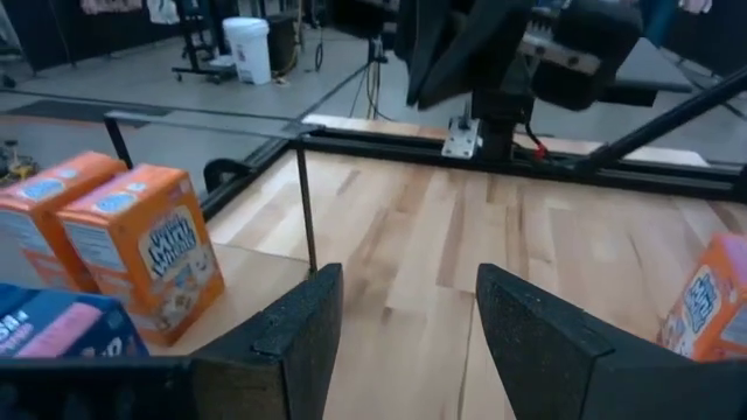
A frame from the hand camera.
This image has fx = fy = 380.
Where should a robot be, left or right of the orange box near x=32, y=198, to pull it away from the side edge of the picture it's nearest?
right
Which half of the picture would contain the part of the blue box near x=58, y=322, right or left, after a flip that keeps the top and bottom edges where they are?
right
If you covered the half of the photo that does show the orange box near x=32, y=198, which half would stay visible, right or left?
right
